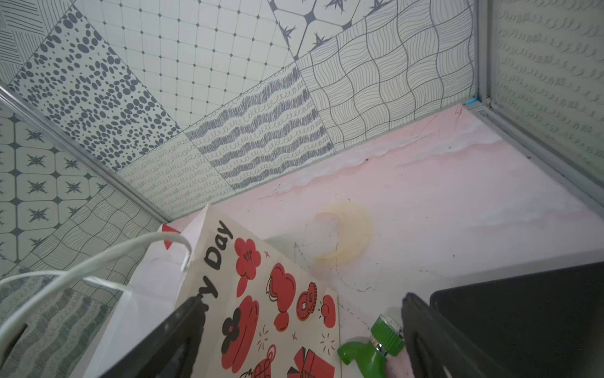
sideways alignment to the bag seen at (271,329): Left 3cm
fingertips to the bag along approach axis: 7cm
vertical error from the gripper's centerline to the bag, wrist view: Down 14cm
